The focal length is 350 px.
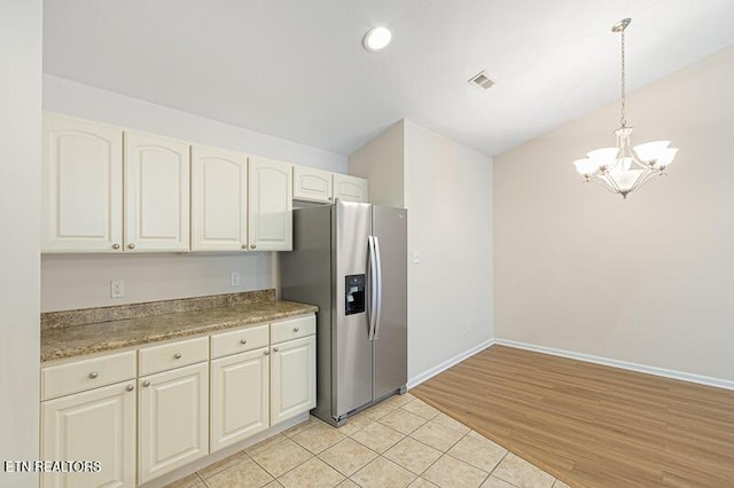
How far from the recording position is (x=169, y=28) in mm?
1975

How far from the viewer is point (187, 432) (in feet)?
6.70

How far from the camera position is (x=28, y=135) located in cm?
144

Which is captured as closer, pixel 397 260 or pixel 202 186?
pixel 202 186

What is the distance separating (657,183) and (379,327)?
11.1ft

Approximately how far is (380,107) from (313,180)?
89cm

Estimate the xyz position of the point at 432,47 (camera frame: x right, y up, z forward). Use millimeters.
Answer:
(476, 1420, 2533)

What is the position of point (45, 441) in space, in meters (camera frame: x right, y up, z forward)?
(-1.44, -0.88, 1.57)

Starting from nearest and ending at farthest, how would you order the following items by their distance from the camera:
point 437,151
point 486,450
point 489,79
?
point 486,450 → point 489,79 → point 437,151

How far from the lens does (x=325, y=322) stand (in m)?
2.76

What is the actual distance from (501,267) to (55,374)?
473 cm

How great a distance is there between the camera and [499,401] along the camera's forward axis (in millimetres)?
3164

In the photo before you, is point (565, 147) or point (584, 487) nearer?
point (584, 487)

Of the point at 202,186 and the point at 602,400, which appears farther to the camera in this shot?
the point at 602,400

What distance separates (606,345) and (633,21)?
330 centimetres

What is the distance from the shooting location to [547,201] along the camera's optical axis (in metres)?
4.51

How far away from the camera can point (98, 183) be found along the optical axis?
1.95m

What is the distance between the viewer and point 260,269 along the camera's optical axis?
311 centimetres

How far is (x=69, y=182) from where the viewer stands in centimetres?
186

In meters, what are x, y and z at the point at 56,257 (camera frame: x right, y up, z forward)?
(-1.87, -0.08, 2.11)

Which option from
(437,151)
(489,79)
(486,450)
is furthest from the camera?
(437,151)

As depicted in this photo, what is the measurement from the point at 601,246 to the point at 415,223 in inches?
92.3

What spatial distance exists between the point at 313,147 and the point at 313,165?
0.19m
